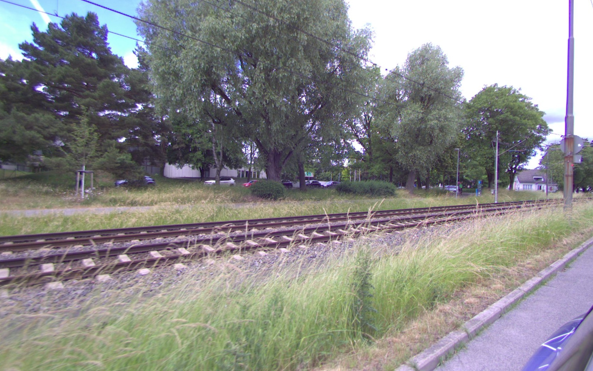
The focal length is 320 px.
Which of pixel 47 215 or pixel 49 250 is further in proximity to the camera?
pixel 47 215

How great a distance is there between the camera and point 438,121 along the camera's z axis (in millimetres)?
35720

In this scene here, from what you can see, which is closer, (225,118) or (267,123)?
(267,123)

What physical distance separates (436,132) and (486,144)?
15.6 metres

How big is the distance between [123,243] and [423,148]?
37.0m

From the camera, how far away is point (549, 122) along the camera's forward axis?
5186 cm

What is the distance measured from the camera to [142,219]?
44.5 ft

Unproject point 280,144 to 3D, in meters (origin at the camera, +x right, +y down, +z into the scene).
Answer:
(-1.17, -2.90, 23.85)

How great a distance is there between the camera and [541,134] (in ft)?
178

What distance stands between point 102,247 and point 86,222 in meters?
6.51

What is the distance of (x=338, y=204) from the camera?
22.6 meters

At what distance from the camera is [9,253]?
6835mm

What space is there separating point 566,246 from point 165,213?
533 inches

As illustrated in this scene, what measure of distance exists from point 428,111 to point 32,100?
38496 mm

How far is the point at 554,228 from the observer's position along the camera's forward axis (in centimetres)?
797

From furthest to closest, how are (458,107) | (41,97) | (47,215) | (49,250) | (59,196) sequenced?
(458,107)
(41,97)
(59,196)
(47,215)
(49,250)

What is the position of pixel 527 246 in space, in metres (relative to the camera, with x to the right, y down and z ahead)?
(4.88, 1.23, 6.82)

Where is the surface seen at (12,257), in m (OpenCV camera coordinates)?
(-5.43, 1.32, 6.09)

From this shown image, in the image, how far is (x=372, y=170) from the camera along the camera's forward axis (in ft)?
142

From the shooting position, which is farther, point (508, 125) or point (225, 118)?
point (508, 125)

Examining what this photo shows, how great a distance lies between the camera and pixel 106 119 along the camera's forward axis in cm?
2282

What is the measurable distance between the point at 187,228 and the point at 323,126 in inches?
594

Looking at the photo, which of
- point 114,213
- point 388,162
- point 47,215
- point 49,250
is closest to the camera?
point 49,250
